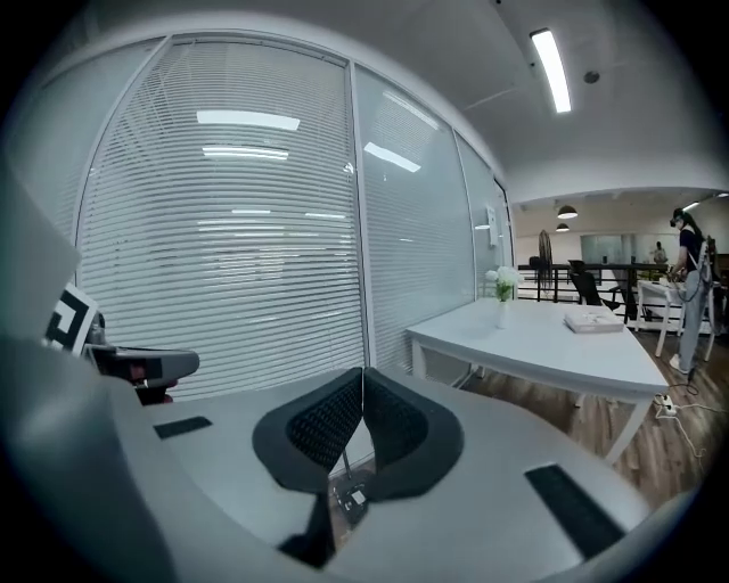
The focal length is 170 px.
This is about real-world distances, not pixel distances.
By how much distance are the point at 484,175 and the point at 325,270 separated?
1970 millimetres

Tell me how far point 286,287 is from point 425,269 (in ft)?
2.14

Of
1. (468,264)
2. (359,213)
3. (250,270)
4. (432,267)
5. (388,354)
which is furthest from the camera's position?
(468,264)

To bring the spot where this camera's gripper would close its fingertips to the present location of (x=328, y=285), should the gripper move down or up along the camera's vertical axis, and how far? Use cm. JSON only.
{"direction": "up", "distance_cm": 6.6}

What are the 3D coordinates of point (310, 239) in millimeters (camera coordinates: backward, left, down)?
(-547, 189, -165)

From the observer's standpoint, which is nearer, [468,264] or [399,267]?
[399,267]

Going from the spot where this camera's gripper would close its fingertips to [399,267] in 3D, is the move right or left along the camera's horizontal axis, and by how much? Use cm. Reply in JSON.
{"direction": "right", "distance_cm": 15.0}

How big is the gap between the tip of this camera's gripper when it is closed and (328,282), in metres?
0.50

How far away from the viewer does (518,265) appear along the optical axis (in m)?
2.23

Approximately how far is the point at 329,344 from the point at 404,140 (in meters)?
1.08

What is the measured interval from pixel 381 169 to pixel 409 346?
0.84 metres

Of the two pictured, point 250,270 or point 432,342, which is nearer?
point 250,270

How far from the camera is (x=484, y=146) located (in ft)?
4.81

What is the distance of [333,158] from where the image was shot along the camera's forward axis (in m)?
0.57

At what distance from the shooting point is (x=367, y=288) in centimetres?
64.4

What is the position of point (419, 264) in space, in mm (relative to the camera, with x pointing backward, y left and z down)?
(-821, -260, -119)

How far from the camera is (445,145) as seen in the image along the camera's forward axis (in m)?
0.99

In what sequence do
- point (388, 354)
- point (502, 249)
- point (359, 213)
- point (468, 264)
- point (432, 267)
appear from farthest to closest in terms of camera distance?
point (502, 249)
point (468, 264)
point (432, 267)
point (388, 354)
point (359, 213)

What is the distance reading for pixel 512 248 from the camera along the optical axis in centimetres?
201.2

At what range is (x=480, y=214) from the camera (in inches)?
49.55

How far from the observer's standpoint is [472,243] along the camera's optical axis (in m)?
1.15

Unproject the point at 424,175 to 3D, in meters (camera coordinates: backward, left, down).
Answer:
(-0.837, -0.322, -0.635)

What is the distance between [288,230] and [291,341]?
35.7cm

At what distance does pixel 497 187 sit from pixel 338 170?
223.5 cm

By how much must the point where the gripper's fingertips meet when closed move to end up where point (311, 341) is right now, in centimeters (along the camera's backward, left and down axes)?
(-45.0, 18.1, 12.5)

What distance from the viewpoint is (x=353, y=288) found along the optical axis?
0.64 m
